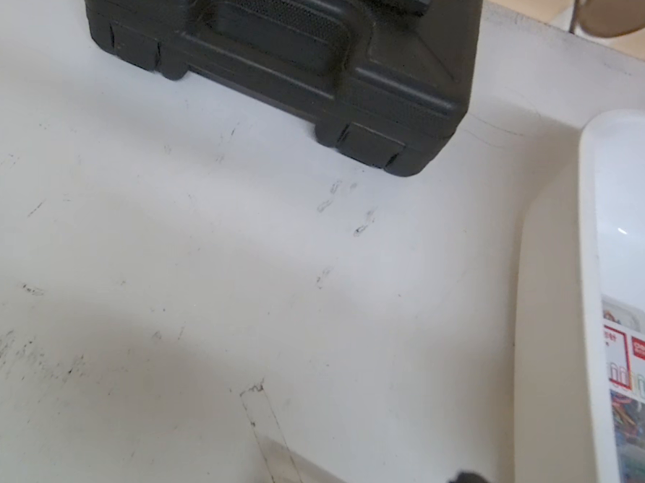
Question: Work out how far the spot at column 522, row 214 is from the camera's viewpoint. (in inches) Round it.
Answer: 14 inches

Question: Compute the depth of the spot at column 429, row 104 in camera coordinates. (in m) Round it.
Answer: 0.28 meters

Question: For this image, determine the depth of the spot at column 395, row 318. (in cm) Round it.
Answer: 28 centimeters

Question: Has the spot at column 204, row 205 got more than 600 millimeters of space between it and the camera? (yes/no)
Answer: No

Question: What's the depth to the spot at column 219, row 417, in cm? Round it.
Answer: 22 centimeters

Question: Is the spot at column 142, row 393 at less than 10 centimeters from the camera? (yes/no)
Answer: No

